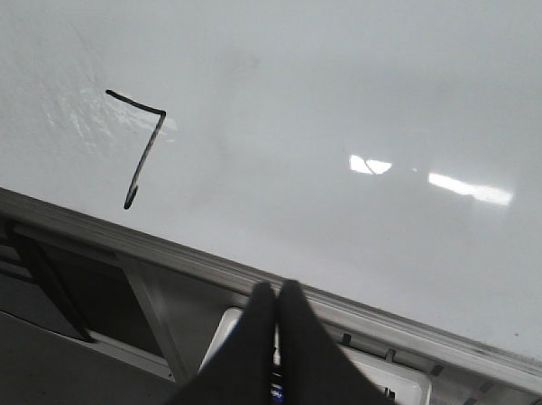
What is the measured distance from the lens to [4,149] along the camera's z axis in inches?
13.71

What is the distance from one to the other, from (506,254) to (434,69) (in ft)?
0.374

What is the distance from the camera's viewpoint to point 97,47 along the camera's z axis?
31.3 cm

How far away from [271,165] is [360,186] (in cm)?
5.9

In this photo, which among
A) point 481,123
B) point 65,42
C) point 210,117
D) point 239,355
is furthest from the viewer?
point 65,42

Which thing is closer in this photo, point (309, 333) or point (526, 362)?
point (309, 333)

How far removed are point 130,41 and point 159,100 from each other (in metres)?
0.045

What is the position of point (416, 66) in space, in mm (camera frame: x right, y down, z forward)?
(84, -79, 254)

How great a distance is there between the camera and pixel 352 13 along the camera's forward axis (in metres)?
0.261

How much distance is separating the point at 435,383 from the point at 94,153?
35.0 centimetres

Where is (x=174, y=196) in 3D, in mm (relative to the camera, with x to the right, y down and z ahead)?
(-68, -4, 312)

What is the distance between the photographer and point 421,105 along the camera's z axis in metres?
0.256

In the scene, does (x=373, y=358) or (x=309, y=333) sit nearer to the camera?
(x=309, y=333)

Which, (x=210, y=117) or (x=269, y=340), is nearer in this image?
(x=269, y=340)

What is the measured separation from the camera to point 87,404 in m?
1.061

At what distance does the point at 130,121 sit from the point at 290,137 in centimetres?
11.8

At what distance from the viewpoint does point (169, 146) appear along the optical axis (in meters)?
0.308

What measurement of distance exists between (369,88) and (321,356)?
0.215 m

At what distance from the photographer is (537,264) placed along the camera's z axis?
9.85 inches

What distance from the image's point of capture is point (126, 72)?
1.015 feet

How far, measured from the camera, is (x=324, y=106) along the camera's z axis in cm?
27.3

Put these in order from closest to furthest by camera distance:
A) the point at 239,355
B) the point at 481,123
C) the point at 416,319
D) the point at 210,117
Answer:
1. the point at 239,355
2. the point at 481,123
3. the point at 416,319
4. the point at 210,117

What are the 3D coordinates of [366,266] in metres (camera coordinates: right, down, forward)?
(0.061, 0.041, 0.279)
